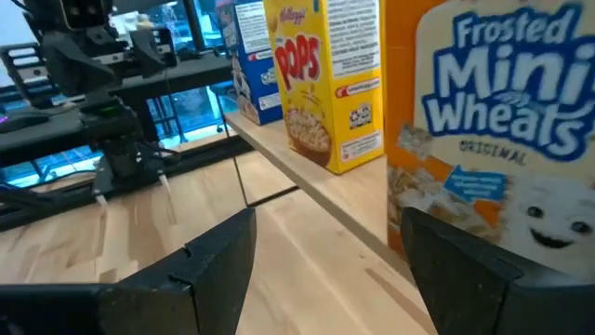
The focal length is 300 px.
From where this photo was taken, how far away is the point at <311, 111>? About 20.6 cm from the camera.
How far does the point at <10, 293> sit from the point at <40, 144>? Just about 99.4 cm.
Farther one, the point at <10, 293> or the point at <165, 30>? The farther one is the point at <165, 30>.
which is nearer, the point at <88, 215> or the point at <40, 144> Going with the point at <88, 215>.
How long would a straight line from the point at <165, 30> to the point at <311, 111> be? Approximately 31.8 cm.
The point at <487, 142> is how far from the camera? It's about 8.6 cm away.
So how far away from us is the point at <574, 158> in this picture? Looks like 7.0 cm.
